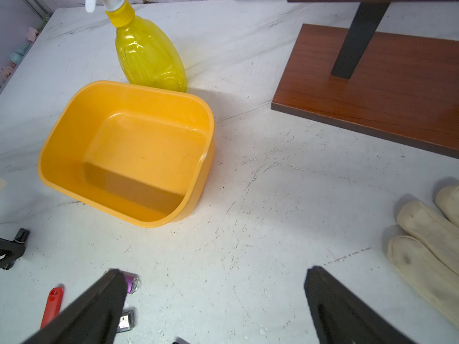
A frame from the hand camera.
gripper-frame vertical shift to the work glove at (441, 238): down: 0.059 meters
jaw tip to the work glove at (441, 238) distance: 0.253 meters
